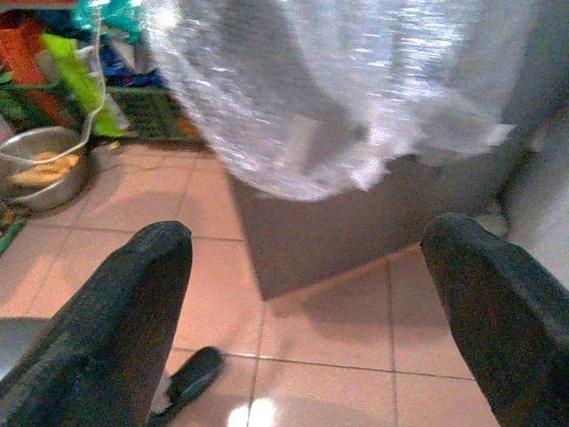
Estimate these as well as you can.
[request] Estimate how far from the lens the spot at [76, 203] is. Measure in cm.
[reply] 106.6 cm
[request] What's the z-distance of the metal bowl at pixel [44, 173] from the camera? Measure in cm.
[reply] 108.3 cm
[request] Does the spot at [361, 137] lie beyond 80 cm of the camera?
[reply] No
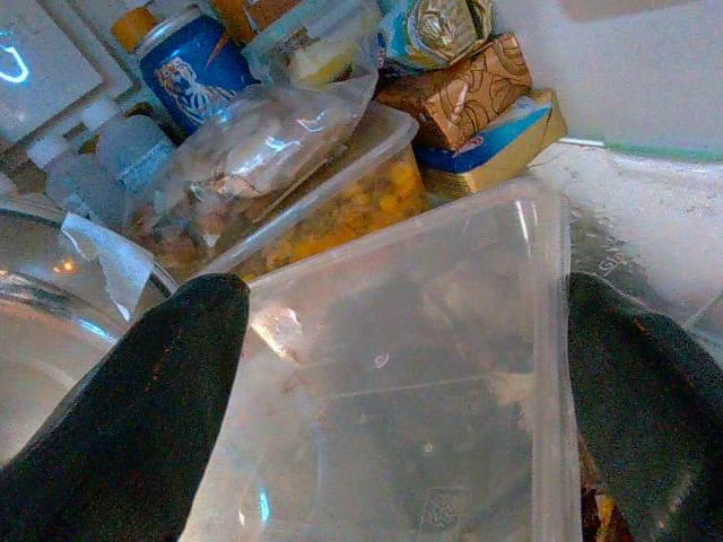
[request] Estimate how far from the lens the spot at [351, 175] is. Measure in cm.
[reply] 21.8 cm
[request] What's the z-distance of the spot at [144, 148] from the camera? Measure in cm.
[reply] 30.3 cm
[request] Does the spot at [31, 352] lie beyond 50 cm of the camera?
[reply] No
